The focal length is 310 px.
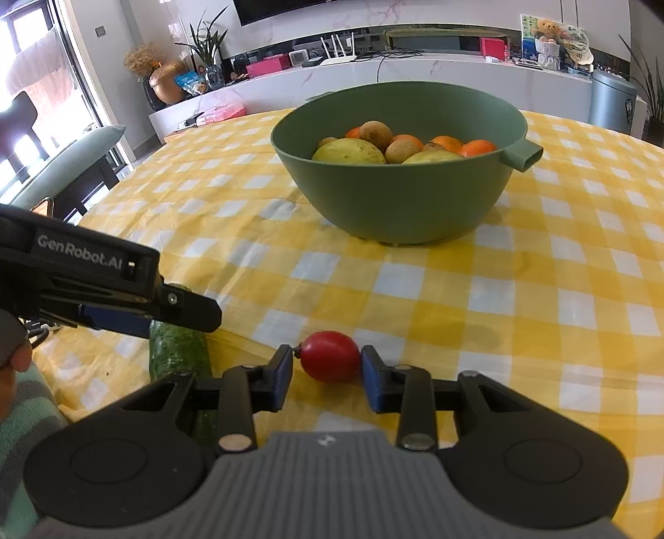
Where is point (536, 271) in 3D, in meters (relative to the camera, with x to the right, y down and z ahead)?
(0.142, -0.005, 0.177)

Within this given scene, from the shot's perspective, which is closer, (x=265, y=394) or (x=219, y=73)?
(x=265, y=394)

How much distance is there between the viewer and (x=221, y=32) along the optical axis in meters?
1.533

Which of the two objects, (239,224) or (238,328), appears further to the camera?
(239,224)

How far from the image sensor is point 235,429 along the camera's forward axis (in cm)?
6.1

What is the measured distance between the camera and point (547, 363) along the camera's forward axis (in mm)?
136

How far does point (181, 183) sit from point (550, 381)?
0.465 metres

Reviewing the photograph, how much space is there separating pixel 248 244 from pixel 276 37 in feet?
6.492

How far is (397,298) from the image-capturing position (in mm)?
190

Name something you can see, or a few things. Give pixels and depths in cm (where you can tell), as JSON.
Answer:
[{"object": "white counter", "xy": [373, 78]}, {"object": "cucumber", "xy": [179, 353], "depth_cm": 13.9}, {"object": "small red tomato", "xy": [329, 355], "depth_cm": 13.3}, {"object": "green bowl", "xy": [398, 199], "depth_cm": 16.4}, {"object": "grey bin", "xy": [610, 99]}, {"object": "chair", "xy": [62, 162]}]

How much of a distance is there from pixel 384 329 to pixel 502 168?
117mm

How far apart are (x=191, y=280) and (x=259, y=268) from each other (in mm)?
63

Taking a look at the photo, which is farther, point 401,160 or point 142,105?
point 142,105

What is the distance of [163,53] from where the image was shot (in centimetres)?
171.3

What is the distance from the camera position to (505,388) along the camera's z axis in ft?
0.254

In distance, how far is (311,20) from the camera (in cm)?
137.1

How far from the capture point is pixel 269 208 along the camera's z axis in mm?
284

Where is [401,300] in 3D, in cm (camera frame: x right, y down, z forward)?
(4.6, 1.4, 18.9)
